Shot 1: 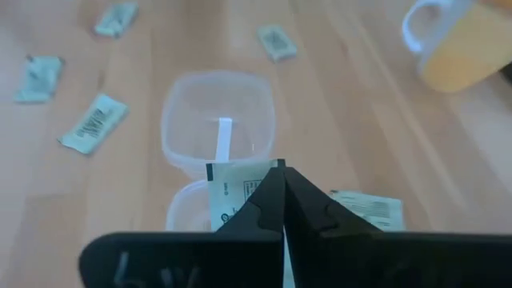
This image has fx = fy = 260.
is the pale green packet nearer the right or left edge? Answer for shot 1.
left
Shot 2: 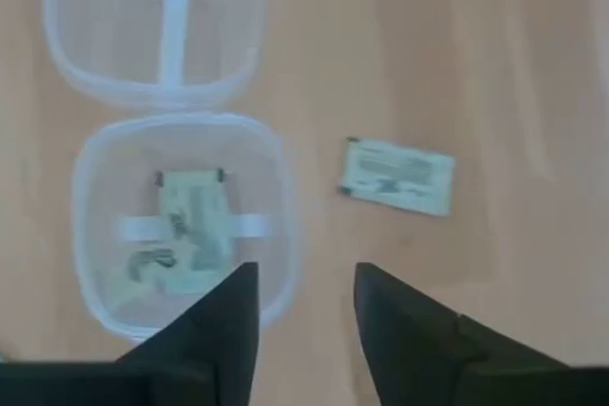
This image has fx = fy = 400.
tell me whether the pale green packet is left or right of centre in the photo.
right
